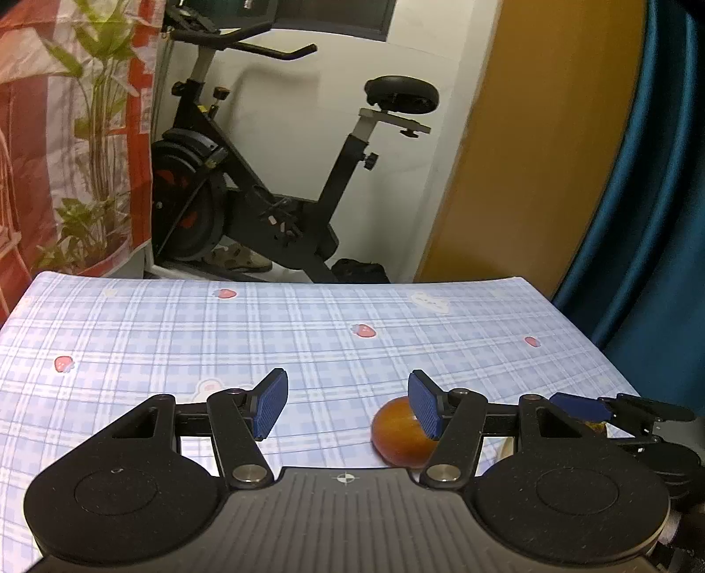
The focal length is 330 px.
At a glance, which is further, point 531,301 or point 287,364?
point 531,301

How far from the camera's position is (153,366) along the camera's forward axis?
0.839ft

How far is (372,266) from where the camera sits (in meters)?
1.319

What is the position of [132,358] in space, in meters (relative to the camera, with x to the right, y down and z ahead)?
(-0.207, 0.058, 0.256)

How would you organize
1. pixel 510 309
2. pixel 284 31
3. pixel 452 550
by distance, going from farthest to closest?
1. pixel 284 31
2. pixel 510 309
3. pixel 452 550

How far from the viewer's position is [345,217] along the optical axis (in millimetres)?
1236

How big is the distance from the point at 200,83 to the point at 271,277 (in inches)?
29.99

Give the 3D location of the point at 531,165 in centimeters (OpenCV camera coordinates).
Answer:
(32.7, -23.9, 49.8)

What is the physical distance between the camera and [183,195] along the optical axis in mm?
962

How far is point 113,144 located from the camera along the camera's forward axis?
649mm

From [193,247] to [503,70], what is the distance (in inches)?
42.51

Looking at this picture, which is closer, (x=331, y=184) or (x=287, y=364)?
(x=287, y=364)

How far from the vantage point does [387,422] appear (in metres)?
0.223

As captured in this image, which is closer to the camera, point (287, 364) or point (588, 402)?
point (588, 402)

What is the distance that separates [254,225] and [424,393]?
0.992 m

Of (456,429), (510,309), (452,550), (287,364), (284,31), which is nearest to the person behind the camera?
(452,550)

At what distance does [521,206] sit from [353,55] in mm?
823

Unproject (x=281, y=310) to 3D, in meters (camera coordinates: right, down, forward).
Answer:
(-0.080, 0.015, 0.369)

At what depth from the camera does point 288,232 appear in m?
0.999

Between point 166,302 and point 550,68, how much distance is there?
0.700 m

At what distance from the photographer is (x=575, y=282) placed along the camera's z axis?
58.7cm

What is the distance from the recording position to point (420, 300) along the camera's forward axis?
17.74 inches

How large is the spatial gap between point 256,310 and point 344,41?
1.050 m
